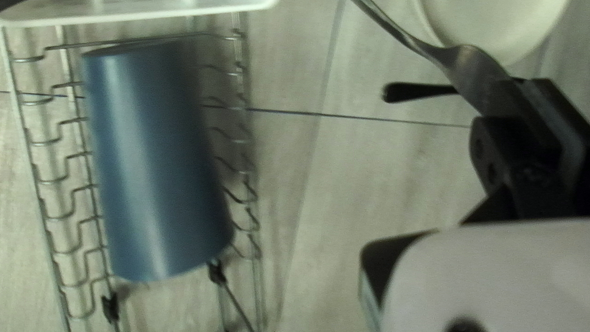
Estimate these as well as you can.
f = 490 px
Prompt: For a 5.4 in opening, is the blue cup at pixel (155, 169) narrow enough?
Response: yes

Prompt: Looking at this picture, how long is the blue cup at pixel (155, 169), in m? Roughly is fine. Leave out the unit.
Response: 0.15

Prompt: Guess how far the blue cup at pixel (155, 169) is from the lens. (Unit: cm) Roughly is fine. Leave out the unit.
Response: 31

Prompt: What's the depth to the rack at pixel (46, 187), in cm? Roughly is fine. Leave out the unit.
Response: 36

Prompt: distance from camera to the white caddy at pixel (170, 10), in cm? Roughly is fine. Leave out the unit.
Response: 28

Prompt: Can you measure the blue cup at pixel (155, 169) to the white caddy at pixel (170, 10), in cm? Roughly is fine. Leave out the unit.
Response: 10

